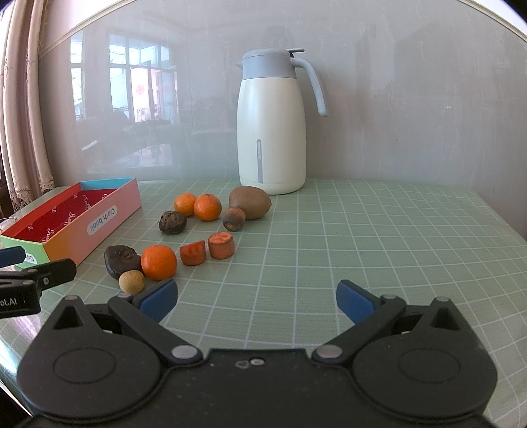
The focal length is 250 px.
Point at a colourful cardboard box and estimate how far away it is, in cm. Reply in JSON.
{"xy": [79, 217], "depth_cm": 26.9}
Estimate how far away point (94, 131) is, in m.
0.585
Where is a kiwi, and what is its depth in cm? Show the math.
Pixel: (249, 198)
Opposite edges: (233, 189), (266, 213)
Span in pixels = √((266 − 233)² + (213 − 189)²) = 41 px
Real span ≈ 5.9 cm
Depth = focal length × real span ÷ span in pixels = 250 × 5.9 ÷ 41 = 36.0 cm
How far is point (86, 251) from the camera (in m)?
0.285
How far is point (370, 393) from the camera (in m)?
0.039
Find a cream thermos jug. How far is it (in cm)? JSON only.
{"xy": [271, 118], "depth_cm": 38.5}
